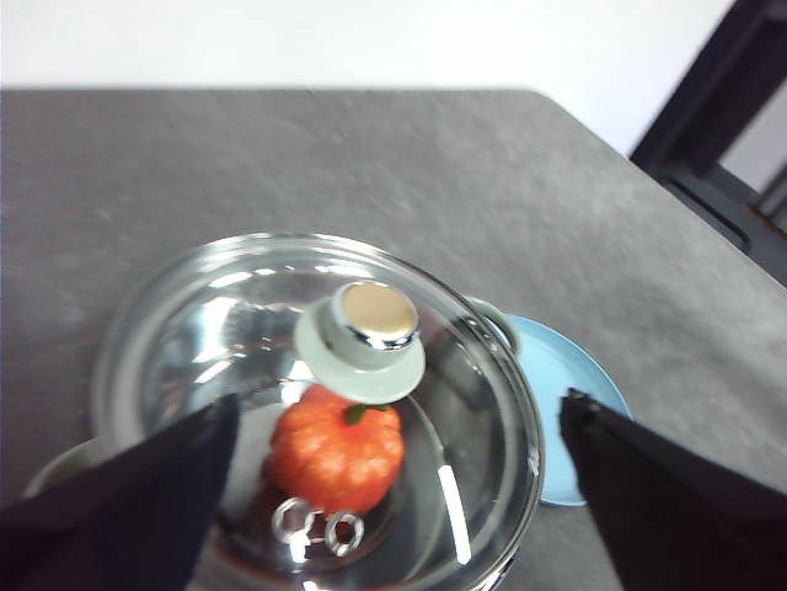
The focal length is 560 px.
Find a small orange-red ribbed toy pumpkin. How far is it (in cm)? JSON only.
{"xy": [336, 451], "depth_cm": 32.4}
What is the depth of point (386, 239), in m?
0.65
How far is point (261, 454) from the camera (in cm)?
37.4
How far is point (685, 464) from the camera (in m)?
0.09
